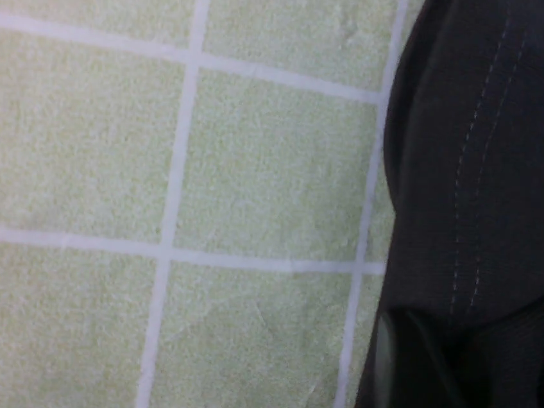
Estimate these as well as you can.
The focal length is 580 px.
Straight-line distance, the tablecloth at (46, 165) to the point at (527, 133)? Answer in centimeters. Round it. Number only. 11
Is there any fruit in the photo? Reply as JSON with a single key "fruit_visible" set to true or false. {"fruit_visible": false}
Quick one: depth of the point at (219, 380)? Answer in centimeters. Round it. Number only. 13
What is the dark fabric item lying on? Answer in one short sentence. The dark fabric is lying on a pale green cloth with white grid lines.
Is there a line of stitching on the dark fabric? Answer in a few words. Yes, there is stitching.
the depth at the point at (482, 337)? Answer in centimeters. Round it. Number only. 14
